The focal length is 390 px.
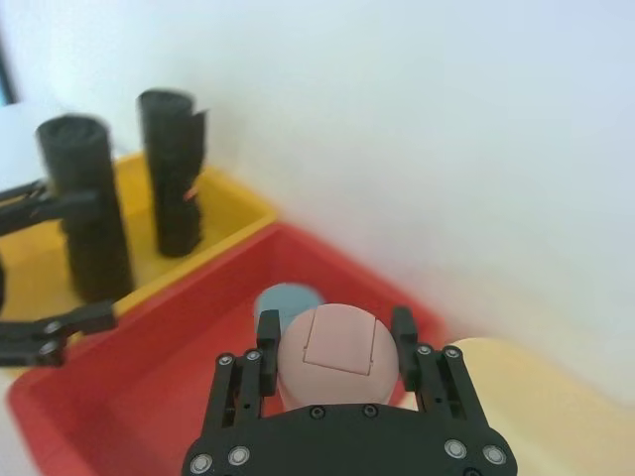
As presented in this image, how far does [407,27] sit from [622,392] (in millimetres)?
277

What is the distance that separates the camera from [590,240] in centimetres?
22.1

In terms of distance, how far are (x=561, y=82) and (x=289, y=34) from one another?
0.19 m

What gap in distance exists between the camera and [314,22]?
27.1 cm

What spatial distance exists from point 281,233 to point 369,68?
0.16 m

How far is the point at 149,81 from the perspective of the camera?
1.435ft

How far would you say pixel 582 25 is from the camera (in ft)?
0.60

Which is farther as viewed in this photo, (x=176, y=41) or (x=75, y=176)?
(x=176, y=41)

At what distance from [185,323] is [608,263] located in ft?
0.95

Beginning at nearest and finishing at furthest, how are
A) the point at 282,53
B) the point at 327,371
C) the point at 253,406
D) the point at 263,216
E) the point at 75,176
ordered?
1. the point at 253,406
2. the point at 327,371
3. the point at 75,176
4. the point at 282,53
5. the point at 263,216

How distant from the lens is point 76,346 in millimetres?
239

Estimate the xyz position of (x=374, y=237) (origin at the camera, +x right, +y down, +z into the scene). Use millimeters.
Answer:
(51, -1, 334)

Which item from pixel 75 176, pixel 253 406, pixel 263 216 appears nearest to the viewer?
pixel 253 406

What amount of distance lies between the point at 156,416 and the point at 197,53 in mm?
316

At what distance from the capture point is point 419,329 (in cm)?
30.7

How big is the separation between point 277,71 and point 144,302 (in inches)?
8.10

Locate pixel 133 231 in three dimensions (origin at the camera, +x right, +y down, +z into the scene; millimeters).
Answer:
(-191, -7, 410)

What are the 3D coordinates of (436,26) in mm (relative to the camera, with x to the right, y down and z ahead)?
(69, -120, 220)

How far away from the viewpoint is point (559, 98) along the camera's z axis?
200 mm

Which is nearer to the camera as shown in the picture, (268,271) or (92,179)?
(92,179)

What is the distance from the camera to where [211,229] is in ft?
1.38

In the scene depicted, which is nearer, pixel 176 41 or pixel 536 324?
pixel 536 324

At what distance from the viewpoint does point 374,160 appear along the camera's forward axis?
296 millimetres
